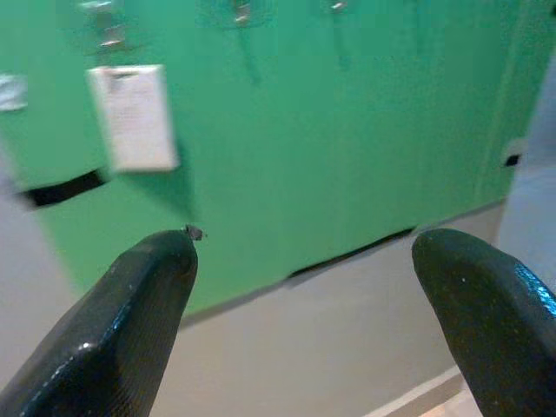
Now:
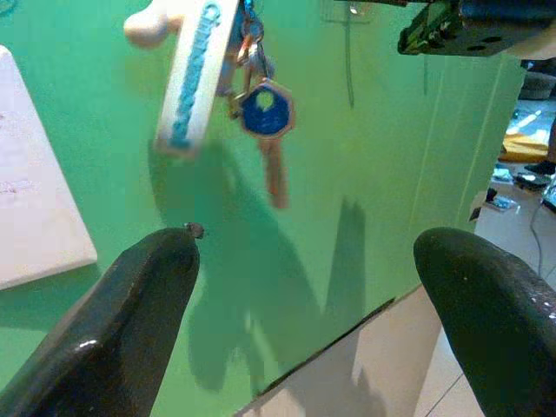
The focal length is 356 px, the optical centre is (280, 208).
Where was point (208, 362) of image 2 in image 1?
[253, 237]
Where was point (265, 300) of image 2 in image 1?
[289, 204]
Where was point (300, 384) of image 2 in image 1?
[328, 277]
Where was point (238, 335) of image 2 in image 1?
[272, 224]
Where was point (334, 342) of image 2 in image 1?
[357, 251]
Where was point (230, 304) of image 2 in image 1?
[264, 202]
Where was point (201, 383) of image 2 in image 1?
[250, 250]
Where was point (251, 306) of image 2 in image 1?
[279, 206]
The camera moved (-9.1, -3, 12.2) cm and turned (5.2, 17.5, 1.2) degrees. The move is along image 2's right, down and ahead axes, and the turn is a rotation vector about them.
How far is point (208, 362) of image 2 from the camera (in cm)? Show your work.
Match in image 1: (253, 237)
Lens distortion: small
With the camera's turn undone = (253, 237) rotated by (-5.2, -17.5, -1.2) degrees = (137, 275)
Disparity in y = 275 - 362 = -87 px
Pixels from centre = 275 - 208 = 67 px
Depth = (focal length * move down - pixels from centre * move ahead) / disparity = (356 * (-3) - 67 * 12.2) / (-87) = (-1068 - 817.4) / (-87) = -1885.4 / (-87) = 21.7 cm
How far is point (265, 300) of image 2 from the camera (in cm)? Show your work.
Match in image 1: (289, 204)
Lens distortion: small
With the camera's turn undone = (289, 204) rotated by (-5.2, -17.5, -1.2) degrees = (178, 238)
Disparity in x = 178 - 265 = -87 px
Pixels from centre = 178 - 280 = -102 px
Depth = (focal length * move right - pixels from centre * move ahead) / disparity = (356 * (-9.1) - (-102) * 12.2) / (-87) = (-3239.6 - (-1244.4)) / (-87) = -1995.2 / (-87) = 22.9 cm
